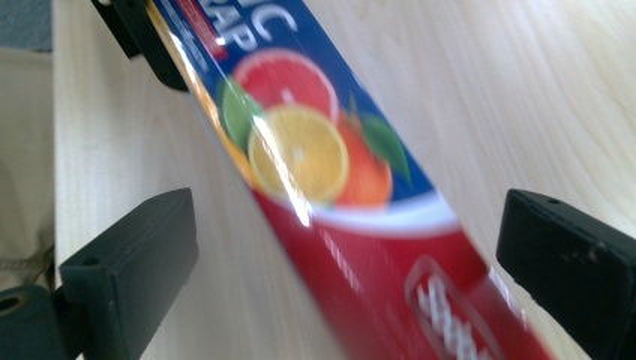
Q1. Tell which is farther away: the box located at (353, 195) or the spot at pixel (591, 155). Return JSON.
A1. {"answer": "spot at pixel (591, 155)"}

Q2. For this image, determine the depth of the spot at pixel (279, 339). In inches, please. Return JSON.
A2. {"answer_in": 7.5}

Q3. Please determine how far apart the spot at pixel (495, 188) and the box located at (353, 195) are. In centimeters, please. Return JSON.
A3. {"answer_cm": 16.6}

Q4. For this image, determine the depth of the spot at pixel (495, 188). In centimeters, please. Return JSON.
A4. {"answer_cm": 21.9}

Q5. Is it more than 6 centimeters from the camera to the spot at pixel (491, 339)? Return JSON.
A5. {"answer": true}

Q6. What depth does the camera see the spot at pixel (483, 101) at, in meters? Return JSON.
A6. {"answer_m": 0.238}

